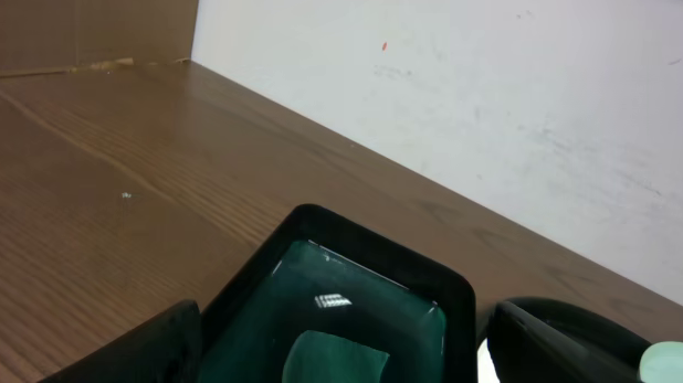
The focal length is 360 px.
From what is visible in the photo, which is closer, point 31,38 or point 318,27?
point 31,38

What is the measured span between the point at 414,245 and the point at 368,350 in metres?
0.198

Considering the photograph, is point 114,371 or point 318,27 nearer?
point 114,371

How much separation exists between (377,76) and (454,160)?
182mm

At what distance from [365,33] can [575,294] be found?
1.549 feet

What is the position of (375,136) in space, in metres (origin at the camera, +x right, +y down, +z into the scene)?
(0.057, -0.093, 0.604)

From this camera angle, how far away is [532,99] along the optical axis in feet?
1.659

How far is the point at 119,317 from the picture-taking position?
9.55 inches

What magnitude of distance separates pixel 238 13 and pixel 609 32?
1.809ft

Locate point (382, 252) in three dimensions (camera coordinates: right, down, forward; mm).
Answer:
(41, 59, 350)

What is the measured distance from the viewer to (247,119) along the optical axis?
0.553 meters

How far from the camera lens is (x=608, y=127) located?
0.486 m

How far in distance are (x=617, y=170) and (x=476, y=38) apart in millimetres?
275

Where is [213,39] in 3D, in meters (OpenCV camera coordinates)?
(-0.228, -0.273, 0.644)

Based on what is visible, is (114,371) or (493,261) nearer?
(114,371)

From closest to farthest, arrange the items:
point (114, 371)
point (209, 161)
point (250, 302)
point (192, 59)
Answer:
point (114, 371), point (250, 302), point (209, 161), point (192, 59)

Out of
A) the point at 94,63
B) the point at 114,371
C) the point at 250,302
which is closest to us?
the point at 114,371

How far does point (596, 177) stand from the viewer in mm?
513

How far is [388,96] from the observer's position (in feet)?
1.880

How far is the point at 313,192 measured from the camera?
0.449 meters

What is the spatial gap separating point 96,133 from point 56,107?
0.065 metres

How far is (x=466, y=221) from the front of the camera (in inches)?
20.65

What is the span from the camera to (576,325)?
0.374m
